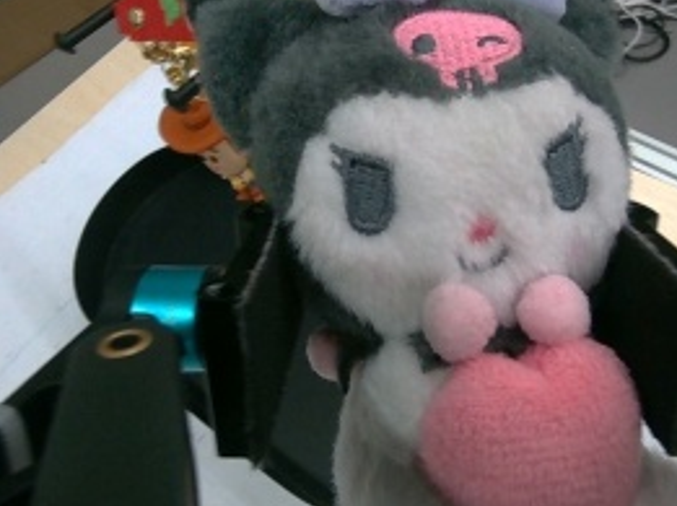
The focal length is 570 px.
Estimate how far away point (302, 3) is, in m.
0.086
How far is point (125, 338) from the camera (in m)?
0.070
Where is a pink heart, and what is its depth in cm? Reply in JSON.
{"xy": [533, 419], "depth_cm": 6.9}
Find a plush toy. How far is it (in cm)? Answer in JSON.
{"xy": [411, 89], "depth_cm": 7.8}
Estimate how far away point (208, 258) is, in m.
0.364
